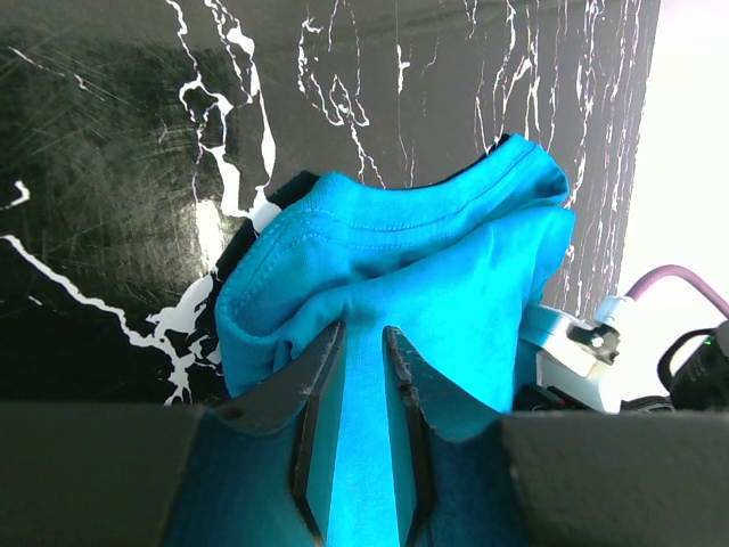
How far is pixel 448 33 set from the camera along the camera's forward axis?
0.593ft

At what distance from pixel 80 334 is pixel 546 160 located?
0.24m

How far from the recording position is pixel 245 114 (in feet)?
0.38

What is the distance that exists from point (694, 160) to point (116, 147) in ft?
2.23

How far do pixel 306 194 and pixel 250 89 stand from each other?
1.36 inches

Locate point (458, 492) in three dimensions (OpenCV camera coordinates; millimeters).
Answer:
(8, 19, 39)

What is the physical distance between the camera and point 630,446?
32 millimetres

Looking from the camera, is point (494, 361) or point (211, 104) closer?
point (211, 104)

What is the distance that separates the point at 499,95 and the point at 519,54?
0.03 m

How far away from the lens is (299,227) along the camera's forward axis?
0.13 metres

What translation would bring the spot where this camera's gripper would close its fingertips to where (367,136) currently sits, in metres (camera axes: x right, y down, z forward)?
(0.002, -0.068, 0.005)

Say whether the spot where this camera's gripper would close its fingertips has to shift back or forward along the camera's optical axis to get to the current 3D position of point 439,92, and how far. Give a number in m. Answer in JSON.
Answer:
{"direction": "forward", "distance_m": 0.035}

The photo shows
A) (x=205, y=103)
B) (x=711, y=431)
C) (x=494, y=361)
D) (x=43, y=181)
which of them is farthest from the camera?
(x=494, y=361)

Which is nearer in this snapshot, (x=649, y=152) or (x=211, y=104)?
(x=211, y=104)

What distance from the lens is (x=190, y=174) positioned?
0.353 ft

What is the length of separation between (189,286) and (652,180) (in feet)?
2.19

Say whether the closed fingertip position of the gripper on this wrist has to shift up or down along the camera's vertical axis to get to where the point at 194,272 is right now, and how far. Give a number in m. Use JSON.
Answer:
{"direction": "up", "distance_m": 0.021}

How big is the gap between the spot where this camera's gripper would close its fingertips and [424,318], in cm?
4.0

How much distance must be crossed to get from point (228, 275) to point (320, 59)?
0.07 m

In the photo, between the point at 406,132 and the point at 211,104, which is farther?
the point at 406,132

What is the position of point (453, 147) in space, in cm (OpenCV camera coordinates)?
(4.0, -5.9, 20.1)

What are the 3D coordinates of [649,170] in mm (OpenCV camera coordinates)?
(385, -146, 597)

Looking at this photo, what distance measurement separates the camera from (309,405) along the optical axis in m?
0.08

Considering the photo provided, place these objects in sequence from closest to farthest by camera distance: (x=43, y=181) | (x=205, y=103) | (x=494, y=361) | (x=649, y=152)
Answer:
(x=43, y=181) < (x=205, y=103) < (x=494, y=361) < (x=649, y=152)

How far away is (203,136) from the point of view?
0.355 ft

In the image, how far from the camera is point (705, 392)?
0.25 meters

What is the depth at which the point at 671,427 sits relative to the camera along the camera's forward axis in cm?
3.3
